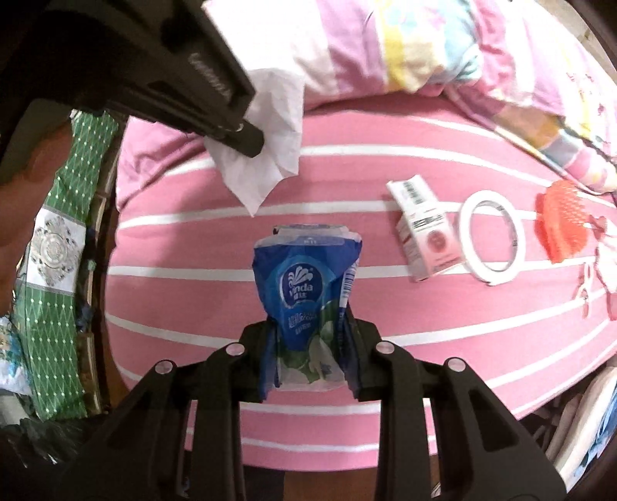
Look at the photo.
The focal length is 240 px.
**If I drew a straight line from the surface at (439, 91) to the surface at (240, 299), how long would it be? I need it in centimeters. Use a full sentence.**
The surface at (439, 91) and the surface at (240, 299) are 32.0 centimeters apart.

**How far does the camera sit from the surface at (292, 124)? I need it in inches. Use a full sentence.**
The camera sees the surface at (292, 124) at a depth of 5.6 inches.

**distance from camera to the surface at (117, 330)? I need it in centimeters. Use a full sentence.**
From the lens, the surface at (117, 330) is about 21.9 centimeters away.

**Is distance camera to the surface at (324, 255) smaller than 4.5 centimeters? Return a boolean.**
false

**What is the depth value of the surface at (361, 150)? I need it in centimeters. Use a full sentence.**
The camera sees the surface at (361, 150) at a depth of 24.6 centimeters.

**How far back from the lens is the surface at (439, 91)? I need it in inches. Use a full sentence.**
Seen from the camera, the surface at (439, 91) lies at a depth of 8.0 inches.

